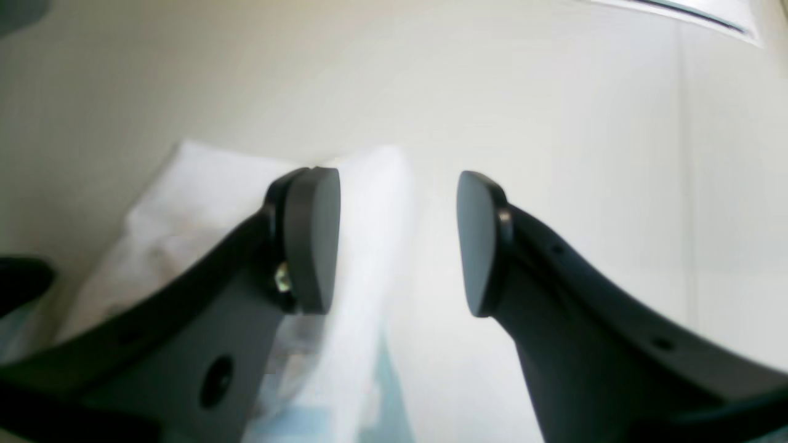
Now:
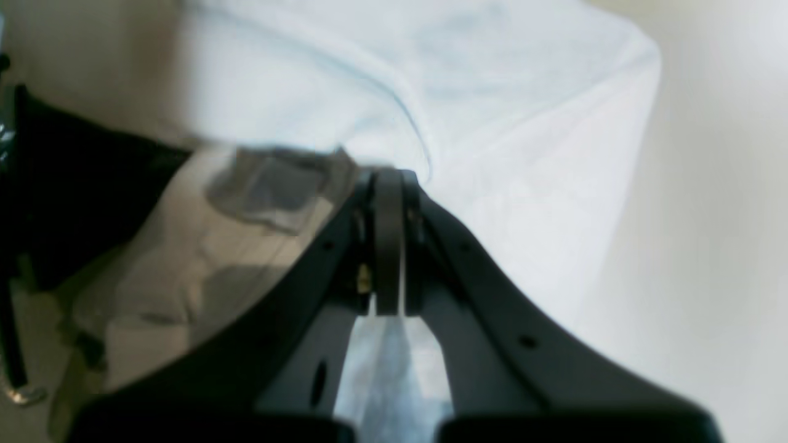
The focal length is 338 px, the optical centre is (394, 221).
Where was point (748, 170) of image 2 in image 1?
[512, 164]
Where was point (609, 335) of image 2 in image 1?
[439, 306]
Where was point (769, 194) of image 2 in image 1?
[531, 175]
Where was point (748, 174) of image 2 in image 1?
[512, 166]
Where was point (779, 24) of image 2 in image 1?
[507, 64]
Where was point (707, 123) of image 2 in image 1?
[472, 142]
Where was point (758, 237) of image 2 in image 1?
[532, 206]
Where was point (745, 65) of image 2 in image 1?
[490, 97]
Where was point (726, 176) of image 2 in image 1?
[496, 172]
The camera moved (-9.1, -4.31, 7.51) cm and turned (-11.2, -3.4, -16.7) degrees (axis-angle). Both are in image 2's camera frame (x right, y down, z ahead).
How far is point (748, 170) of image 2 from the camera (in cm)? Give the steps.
Same point in image 1: (512, 164)
Lens distortion: small
Without the rotation = (512, 164) rotated by (11.2, 3.4, 16.7) degrees = (563, 134)
Parallax in x = 563 - 748 = -185 px
Pixels from centre = 563 - 394 = 169 px
Depth = (focal length × move right - pixels from centre × move ahead) / parallax = (338 × (-9.1) - 169 × 7.51) / (-185) = (-3075.8 - 1269.19) / (-185) = -4344.99 / (-185) = 23.5 cm
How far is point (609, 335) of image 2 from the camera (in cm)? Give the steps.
Same point in image 1: (439, 306)
Lens distortion: small
Without the rotation = (439, 306) rotated by (11.2, 3.4, 16.7) degrees = (441, 251)
Parallax in x = 441 - 609 = -168 px
Pixels from centre = 441 - 394 = 47 px
Depth = (focal length × move right - pixels from centre × move ahead) / parallax = (338 × (-9.1) - 47 × 7.51) / (-168) = (-3075.8 - 352.97) / (-168) = -3428.77 / (-168) = 20.4 cm
